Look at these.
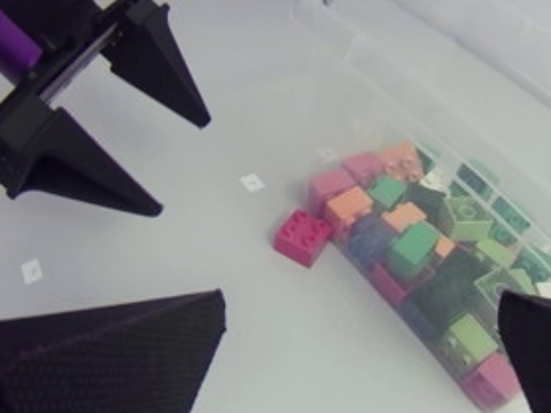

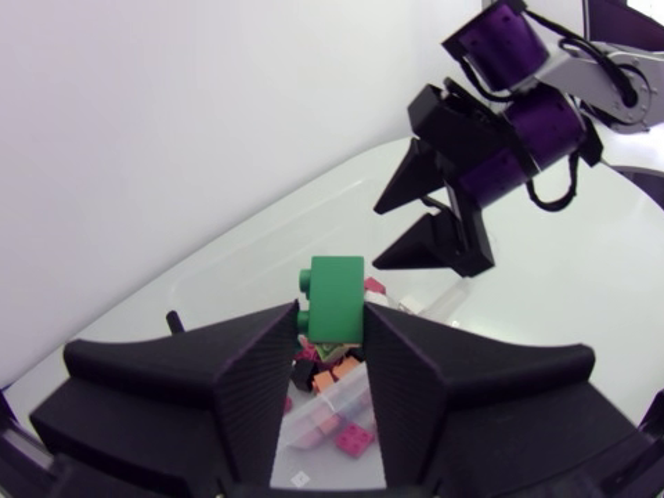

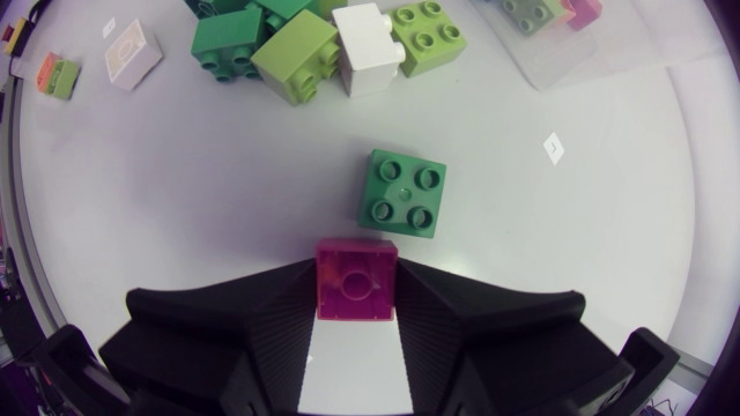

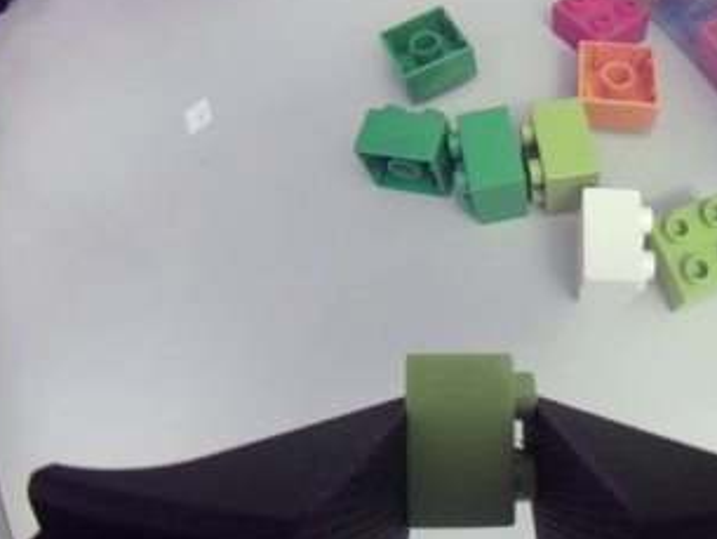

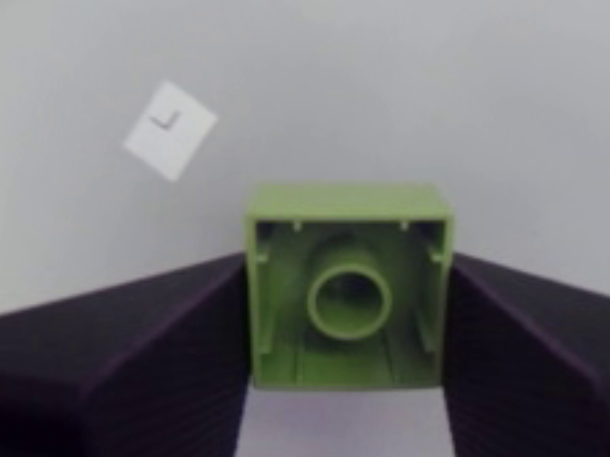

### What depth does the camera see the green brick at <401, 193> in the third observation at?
about 0.103 metres

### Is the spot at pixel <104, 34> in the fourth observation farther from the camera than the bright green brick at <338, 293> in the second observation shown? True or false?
true

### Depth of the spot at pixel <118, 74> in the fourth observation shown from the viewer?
about 0.315 metres

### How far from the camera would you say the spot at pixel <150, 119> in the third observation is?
about 0.112 metres

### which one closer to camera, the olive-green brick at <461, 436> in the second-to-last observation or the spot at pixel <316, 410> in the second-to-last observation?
the olive-green brick at <461, 436> in the second-to-last observation

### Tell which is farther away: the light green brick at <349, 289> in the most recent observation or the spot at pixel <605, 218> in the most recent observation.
the spot at pixel <605, 218> in the most recent observation

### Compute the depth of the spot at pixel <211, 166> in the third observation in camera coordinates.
about 0.115 metres

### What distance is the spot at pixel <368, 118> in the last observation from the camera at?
about 0.134 metres

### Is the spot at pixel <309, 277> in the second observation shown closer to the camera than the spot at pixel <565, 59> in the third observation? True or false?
true

